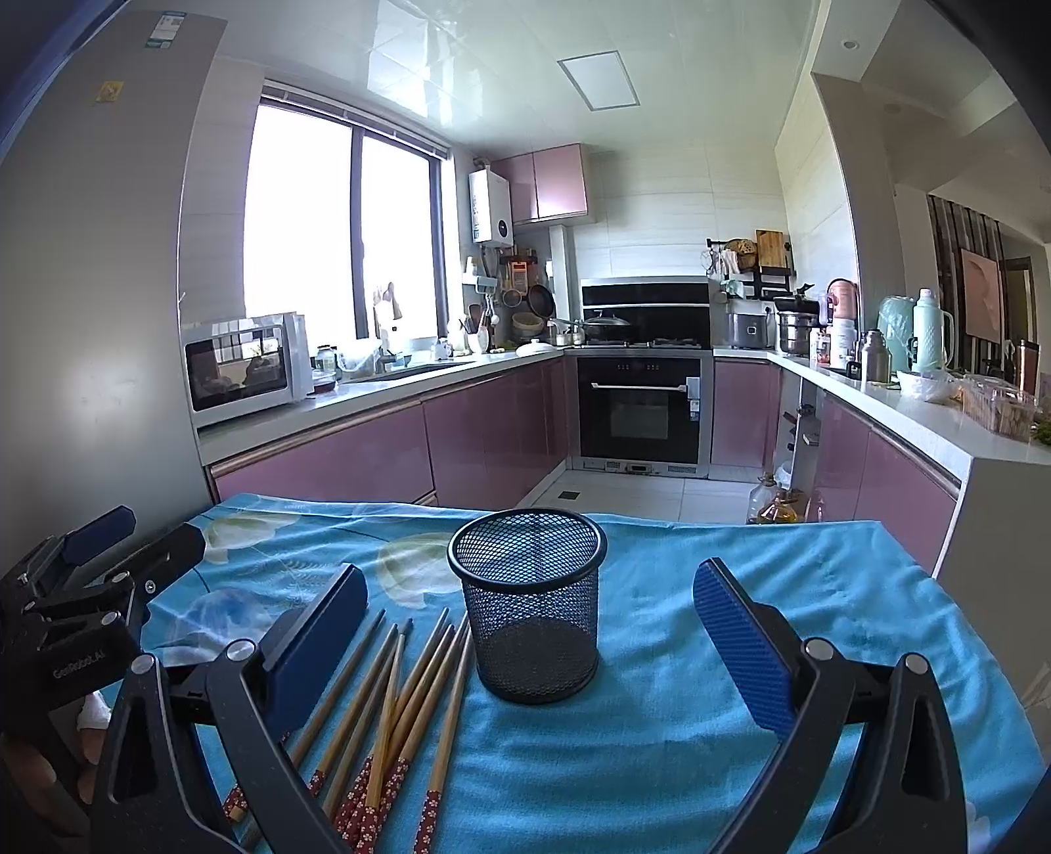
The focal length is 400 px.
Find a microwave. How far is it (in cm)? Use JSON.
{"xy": [246, 366], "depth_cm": 82.4}
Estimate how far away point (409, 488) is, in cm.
121.3
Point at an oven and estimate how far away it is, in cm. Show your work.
Location: (644, 404)
Endpoints: (639, 473), (642, 349)
Apparent span = √((642 − 639)² + (473 − 349)²) = 124 px
Actual span ≈ 75.7 cm
Depth = focal length × actual span / apparent span = 400 × 75.7 / 124 = 244.2 cm
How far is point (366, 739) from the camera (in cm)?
18.1
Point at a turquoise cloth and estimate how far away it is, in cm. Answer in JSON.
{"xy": [648, 760], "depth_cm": 16.1}
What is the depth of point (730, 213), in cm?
215.5
